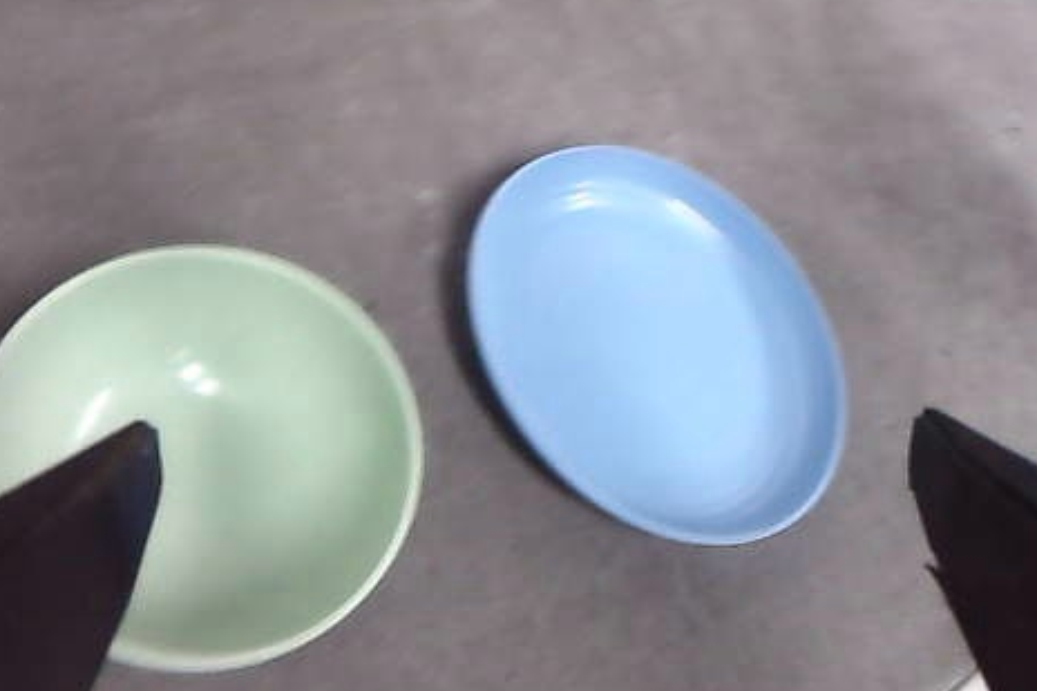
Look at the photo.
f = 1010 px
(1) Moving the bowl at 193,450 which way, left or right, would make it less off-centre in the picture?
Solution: right
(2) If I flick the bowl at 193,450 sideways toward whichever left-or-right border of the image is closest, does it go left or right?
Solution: left
